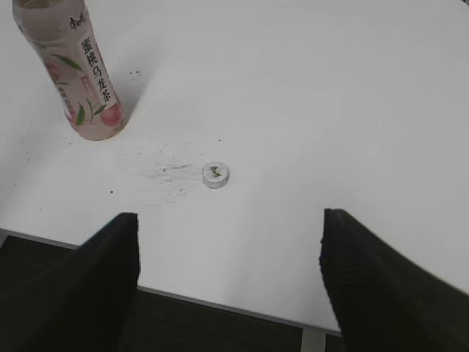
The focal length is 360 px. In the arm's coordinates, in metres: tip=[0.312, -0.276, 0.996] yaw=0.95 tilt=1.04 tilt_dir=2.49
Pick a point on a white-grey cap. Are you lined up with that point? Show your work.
White-grey cap: at (215, 172)
Where the gripper would land, going straight down: (218, 345)
Gap right in the picture ≈ -0.004 m
Gap up in the picture ≈ 0.168 m
Picture right, in the arm's axes = (cos(yaw), sin(yaw)) = (cos(0.95), sin(0.95)) = (0.582, 0.813)
Picture up, in the arm's axes = (-sin(yaw), cos(yaw)) = (-0.813, 0.582)
Move = gap right × picture right + gap up × picture up = -0.004 × (0.582, 0.813) + 0.168 × (-0.813, 0.582) = (-0.139, 0.095) m
New position = tip + move = (0.312, -0.276) + (-0.139, 0.095) = (0.173, -0.181) m
Length of the move = √((-0.139)² + 0.095²) = 0.168 m
Lined up (within 0.02 m)? 0.168 ≥ 0.02, so no
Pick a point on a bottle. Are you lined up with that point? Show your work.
Bottle: at (56, 27)
Where the gripper would land, going straight down: (218, 345)
Gap right in the picture ≈ -0.147 m
Gap up in the picture ≈ 0.234 m
Picture right, in the arm's axes = (cos(yaw), sin(yaw)) = (cos(0.95), sin(0.95)) = (0.582, 0.813)
Picture up, in the arm's axes = (-sin(yaw), cos(yaw)) = (-0.813, 0.582)
Move = gap right × picture right + gap up × picture up = -0.147 × (0.582, 0.813) + 0.234 × (-0.813, 0.582) = (-0.276, 0.017) m
New position = tip + move = (0.312, -0.276) + (-0.276, 0.017) = (0.036, -0.259) m
Length of the move = √((-0.276)² + 0.017²) = 0.277 m
Lined up (within 0.02 m)? 0.277 ≥ 0.02, so no
